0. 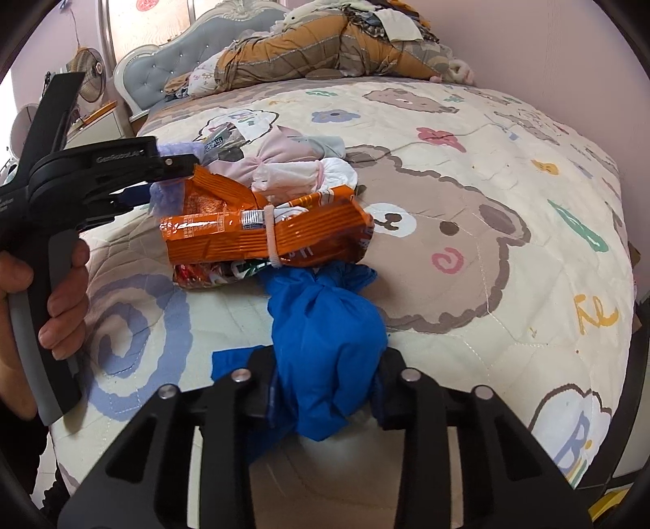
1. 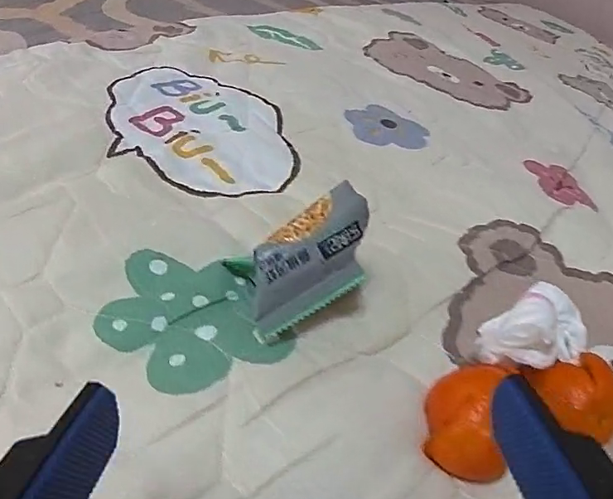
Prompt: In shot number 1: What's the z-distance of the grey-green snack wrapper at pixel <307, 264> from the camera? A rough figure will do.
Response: 23 centimeters

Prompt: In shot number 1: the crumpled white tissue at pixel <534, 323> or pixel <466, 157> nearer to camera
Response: the crumpled white tissue at pixel <534, 323>

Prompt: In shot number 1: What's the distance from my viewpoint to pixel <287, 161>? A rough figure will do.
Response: 37 centimeters

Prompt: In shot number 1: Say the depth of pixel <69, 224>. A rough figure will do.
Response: 26 centimeters

